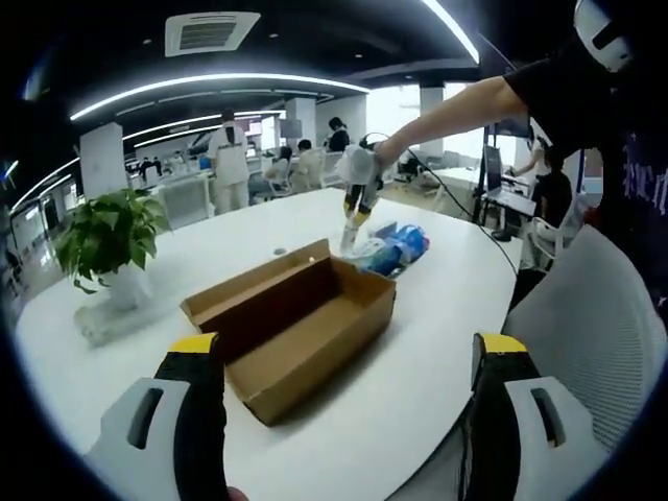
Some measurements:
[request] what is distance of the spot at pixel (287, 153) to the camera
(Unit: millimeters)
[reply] 3066 millimeters
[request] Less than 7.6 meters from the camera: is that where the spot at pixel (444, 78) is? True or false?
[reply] true
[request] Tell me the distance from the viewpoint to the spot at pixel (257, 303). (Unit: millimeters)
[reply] 330 millimeters
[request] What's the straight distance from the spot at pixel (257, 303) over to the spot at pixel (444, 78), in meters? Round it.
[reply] 5.90 meters
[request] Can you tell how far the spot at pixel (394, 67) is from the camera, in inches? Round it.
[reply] 154 inches
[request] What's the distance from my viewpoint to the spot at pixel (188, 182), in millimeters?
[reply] 1430 millimeters
